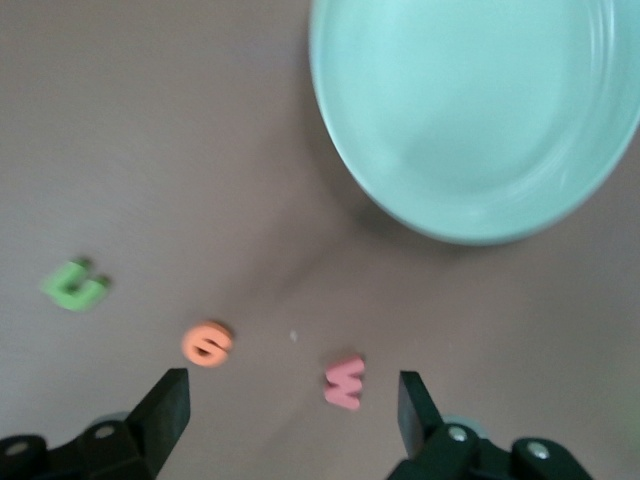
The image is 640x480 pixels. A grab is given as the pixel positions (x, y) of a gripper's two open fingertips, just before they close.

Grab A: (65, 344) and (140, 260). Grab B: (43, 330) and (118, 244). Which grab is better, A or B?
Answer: B

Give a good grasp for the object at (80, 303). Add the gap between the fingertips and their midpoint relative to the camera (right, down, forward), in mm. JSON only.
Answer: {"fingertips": [[27, 241], [119, 329]], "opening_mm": 69, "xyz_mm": [-141, 26, 220]}

